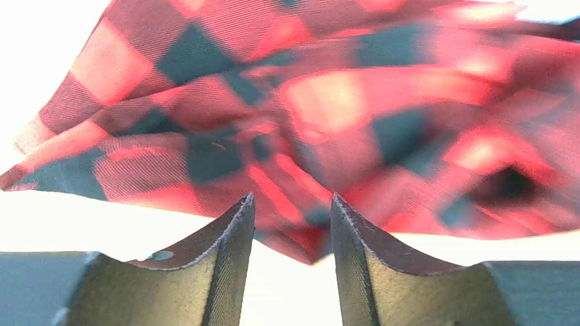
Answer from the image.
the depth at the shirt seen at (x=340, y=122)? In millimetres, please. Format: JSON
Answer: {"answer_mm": 181}
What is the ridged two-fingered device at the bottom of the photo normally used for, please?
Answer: It is normally used for grasping and picking up objects.
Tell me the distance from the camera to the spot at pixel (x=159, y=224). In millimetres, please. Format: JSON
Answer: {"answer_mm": 236}
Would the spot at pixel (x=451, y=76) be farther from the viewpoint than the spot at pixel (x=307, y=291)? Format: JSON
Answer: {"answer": false}
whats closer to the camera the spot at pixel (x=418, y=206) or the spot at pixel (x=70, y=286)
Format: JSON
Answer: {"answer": "spot at pixel (x=70, y=286)"}
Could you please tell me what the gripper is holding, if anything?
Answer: Nothing appears to be held.
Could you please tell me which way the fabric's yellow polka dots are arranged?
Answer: It has checks, not yellow polka dots.
